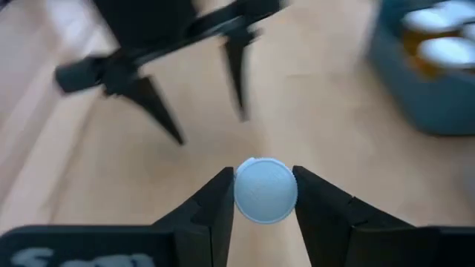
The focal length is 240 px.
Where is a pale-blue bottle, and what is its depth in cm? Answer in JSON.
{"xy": [265, 190], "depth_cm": 9.7}
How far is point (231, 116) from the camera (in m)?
0.27
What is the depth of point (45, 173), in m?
0.22
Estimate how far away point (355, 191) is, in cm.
21.4
